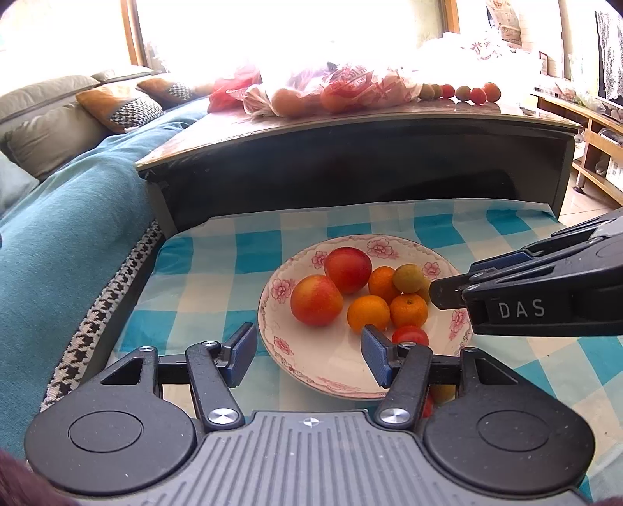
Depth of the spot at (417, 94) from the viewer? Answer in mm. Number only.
334
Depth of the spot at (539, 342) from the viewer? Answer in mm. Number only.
201
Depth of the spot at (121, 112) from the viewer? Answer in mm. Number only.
939
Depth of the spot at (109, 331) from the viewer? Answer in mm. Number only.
242
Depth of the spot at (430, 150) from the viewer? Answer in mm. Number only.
318
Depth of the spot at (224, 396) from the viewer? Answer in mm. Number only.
70
